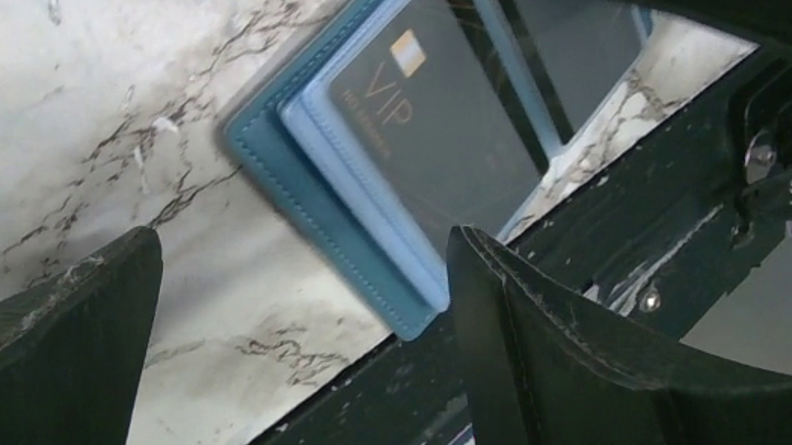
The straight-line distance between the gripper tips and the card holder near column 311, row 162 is 3.4 cm.
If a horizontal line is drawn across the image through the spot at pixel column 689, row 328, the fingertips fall above it.
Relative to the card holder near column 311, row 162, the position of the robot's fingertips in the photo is lower.
